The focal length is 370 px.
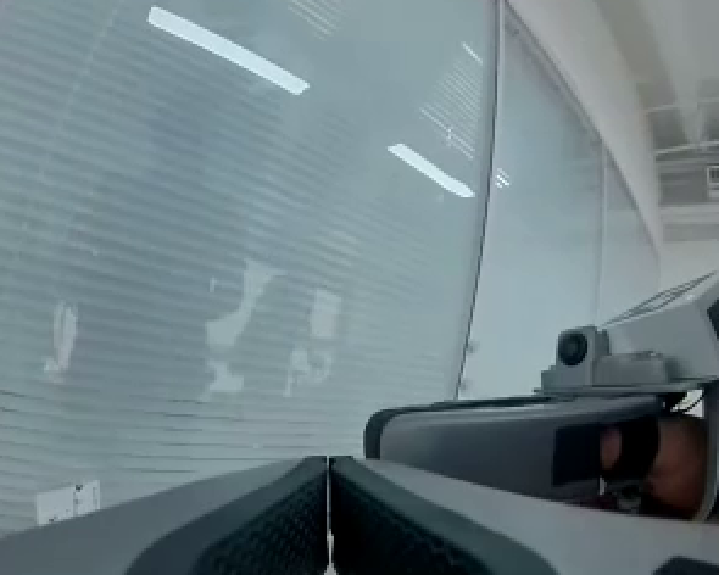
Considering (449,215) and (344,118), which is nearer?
(344,118)

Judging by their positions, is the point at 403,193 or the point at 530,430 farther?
the point at 403,193

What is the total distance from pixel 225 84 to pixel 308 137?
0.169 metres

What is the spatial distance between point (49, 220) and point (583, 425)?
21.67 inches

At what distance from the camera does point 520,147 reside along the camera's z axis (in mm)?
1110

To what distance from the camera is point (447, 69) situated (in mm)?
870

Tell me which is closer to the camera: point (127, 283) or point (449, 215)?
point (127, 283)

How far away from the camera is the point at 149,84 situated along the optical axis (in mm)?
440

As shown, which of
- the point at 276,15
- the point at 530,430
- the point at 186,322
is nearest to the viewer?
the point at 530,430

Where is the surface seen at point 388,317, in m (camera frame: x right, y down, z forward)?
(0.061, 0.063, 0.758)

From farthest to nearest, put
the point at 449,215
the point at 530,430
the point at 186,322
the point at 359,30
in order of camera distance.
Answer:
the point at 449,215 → the point at 359,30 → the point at 186,322 → the point at 530,430

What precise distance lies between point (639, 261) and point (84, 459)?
3.222 meters

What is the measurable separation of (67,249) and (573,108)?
1.939 meters

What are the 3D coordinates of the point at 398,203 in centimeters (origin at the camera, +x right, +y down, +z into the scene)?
(8.3, -17.7, 76.4)

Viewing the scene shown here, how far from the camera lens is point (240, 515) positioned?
0.069 meters

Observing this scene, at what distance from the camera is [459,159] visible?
89.7 cm

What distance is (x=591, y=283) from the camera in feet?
5.205

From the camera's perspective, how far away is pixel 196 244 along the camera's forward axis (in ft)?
1.653

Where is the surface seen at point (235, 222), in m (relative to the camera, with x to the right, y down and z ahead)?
(-0.191, -0.100, 0.542)

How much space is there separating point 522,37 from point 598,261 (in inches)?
42.93

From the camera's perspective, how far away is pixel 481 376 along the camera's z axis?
962mm

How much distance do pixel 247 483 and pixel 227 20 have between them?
67.6 centimetres

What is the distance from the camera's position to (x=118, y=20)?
39.7cm
